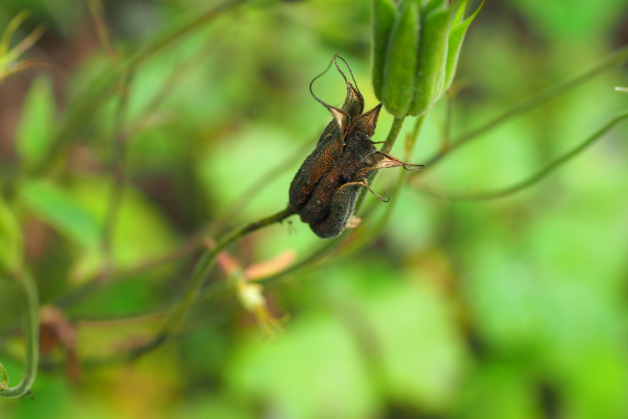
### How far should the jaws open to grab the green leaf at <36, 121>?
0.007 meters

### Tell me the width of the split seed pod at <340, 165> in the real world.
0.013 meters

### The green seed pod at <379, 27> or the green leaf at <36, 121>, which one's closer?
the green seed pod

### If you measured the green leaf at <36, 121> with a tape, what would you get along its longest side?
0.017 meters

